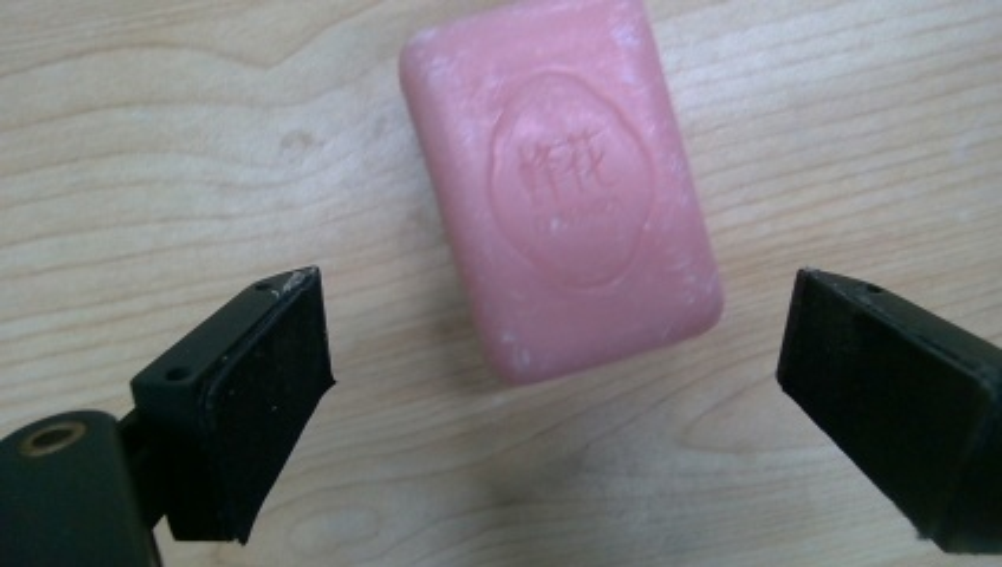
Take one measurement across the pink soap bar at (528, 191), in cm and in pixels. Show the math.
True span ≈ 5.0 cm
Edges: (442, 216), (681, 148)
Span in pixels = sqrt((681 - 442)^2 + (216 - 148)^2) = 248 px
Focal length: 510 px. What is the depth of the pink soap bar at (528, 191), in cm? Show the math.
Distance from the camera = focal length * true span / span in pixels = 510 * 5.0 / 248 = 10.3 cm
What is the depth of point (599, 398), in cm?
13.5
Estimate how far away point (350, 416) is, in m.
0.134
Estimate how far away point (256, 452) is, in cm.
7.2
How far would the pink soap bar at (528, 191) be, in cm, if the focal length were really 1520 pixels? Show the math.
Distance from the camera = focal length * true span / span in pixels = 1520 * 5.0 / 248 = 30.6 cm
